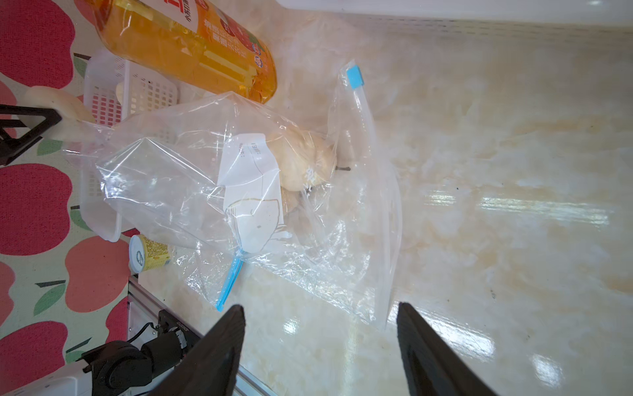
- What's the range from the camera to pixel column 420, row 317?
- ~8.6 cm
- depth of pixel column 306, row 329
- ~30.4 cm
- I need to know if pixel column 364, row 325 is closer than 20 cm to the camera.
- no
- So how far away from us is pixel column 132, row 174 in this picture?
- ~22.7 cm
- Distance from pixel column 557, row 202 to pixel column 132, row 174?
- ~38.6 cm
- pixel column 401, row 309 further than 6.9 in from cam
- no
